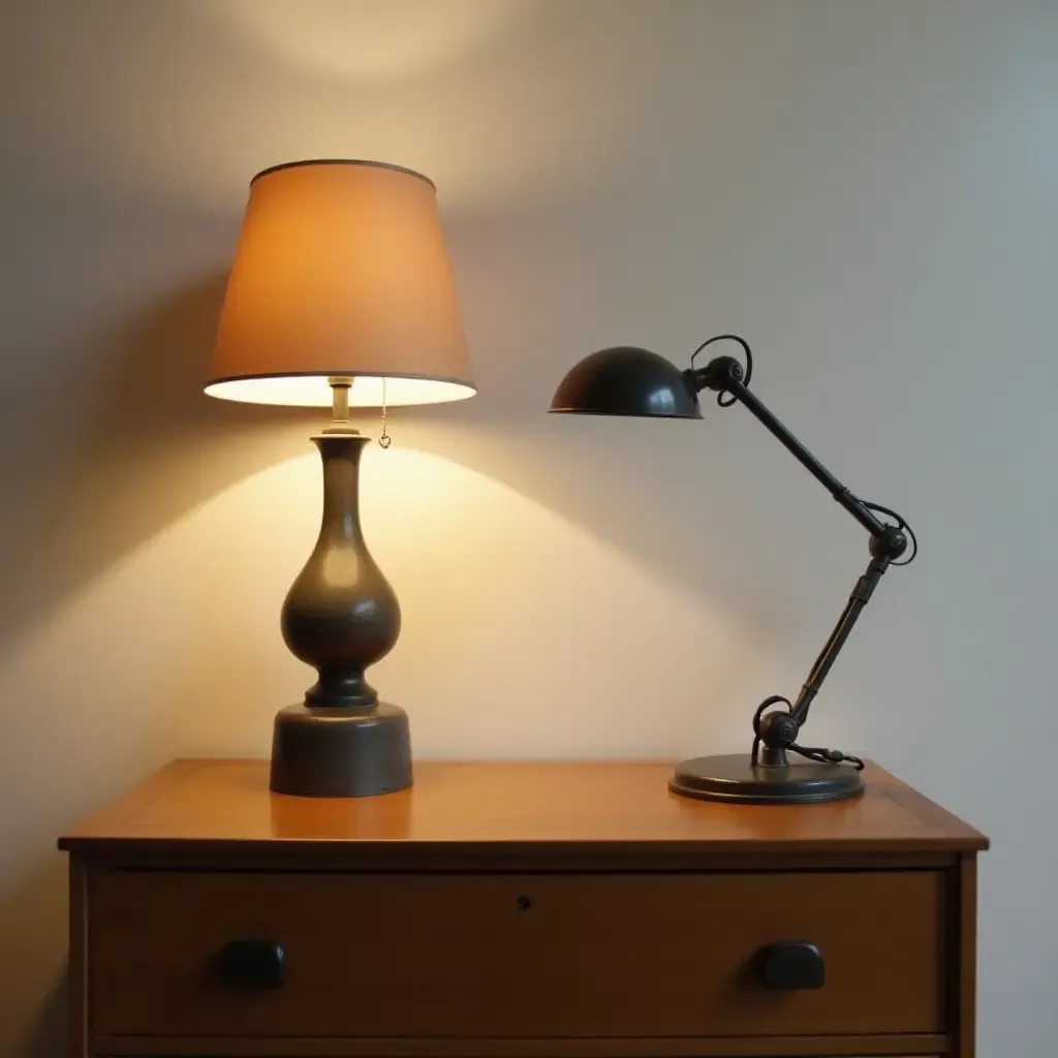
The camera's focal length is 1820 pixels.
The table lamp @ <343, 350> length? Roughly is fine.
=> 2 feet, roughly.
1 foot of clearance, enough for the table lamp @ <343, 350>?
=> Yep
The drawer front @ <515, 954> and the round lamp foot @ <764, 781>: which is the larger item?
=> It'd be the drawer front.
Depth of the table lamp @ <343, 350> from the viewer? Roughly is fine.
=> Its depth is about 5 feet.
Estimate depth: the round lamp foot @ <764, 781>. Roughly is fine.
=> Close to 6 feet.
